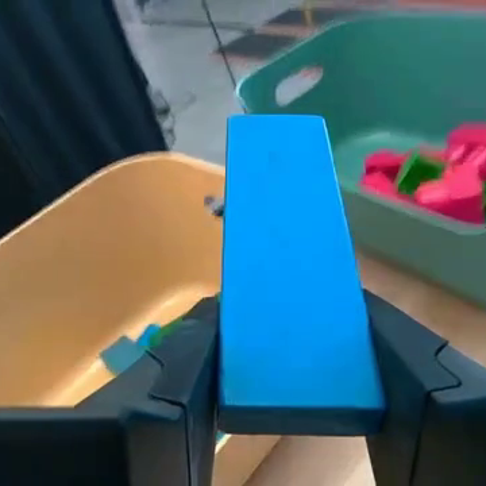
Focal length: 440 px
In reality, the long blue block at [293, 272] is 0.03 meters wide.
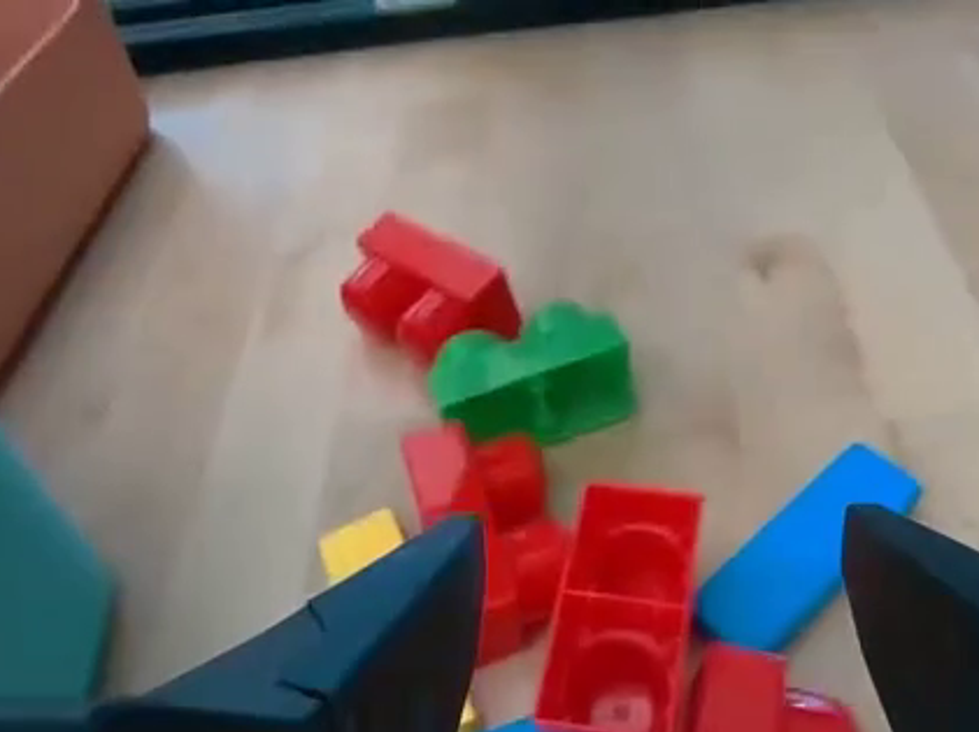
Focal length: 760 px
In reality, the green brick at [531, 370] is 0.04 meters wide.
